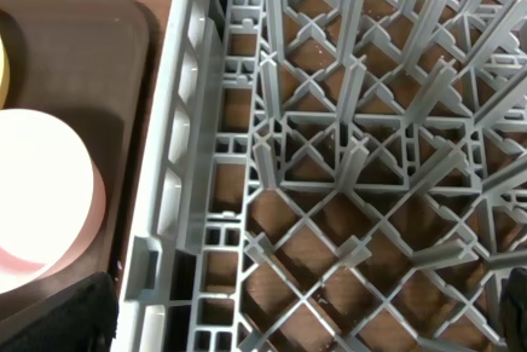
**Question:** hmm, the grey rack located at [403, 163]... left of my hand or right?
**Answer:** right

**Question:** What's the range from the camera to the pink bowl located at [4, 206]?
**Answer:** approximately 11.1 inches

**Question:** If we only count the gripper's forward direction, how far is the grey rack located at [403, 163] from the fingertips?
**Answer:** approximately 7.5 inches

**Question:** The pink bowl located at [4, 206] left of the gripper? Answer yes or no.
**Answer:** yes

